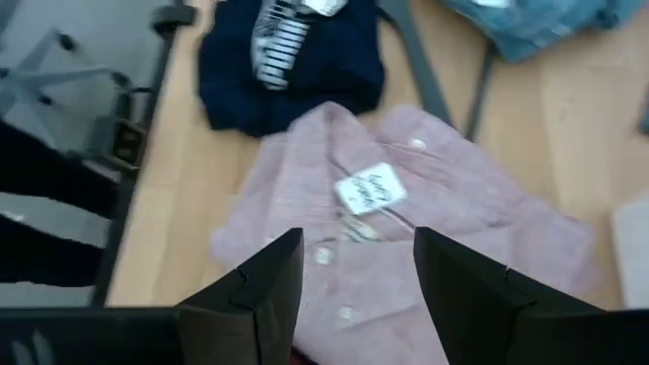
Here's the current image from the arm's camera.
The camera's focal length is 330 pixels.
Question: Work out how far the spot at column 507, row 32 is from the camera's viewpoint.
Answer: About 31 cm

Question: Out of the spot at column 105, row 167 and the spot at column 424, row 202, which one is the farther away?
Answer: The spot at column 105, row 167

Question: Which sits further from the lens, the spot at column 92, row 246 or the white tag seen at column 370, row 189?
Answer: The spot at column 92, row 246

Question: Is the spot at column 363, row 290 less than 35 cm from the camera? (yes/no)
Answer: Yes

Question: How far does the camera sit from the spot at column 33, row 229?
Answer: About 76 cm

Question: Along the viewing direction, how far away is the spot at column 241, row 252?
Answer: About 27 cm

